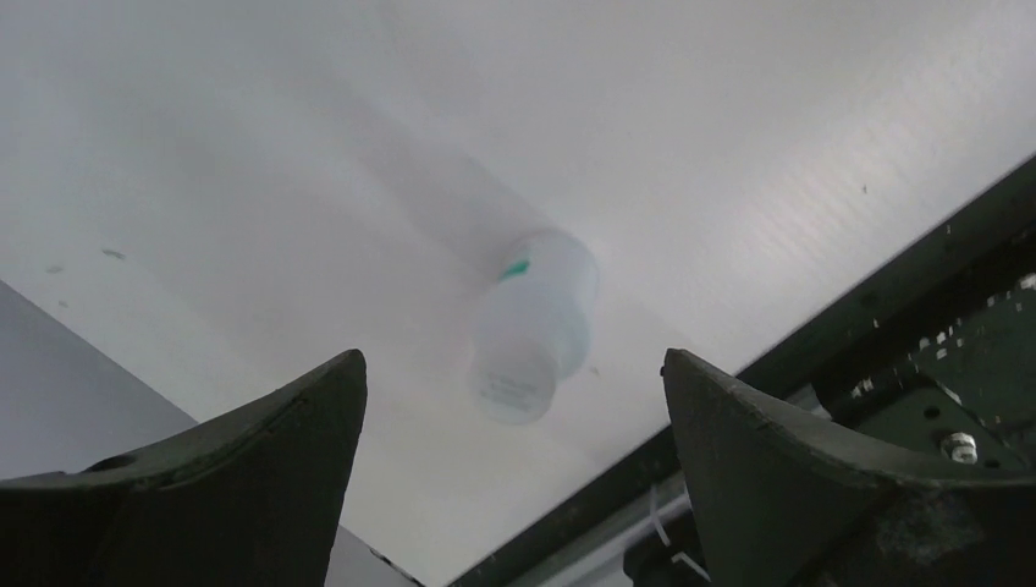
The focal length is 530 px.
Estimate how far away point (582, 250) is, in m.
0.244
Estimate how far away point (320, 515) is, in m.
0.113
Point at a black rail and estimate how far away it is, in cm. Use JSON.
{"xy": [929, 306], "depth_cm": 23.1}
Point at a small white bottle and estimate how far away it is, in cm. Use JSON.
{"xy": [534, 324], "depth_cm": 17.9}
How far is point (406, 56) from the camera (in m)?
0.227
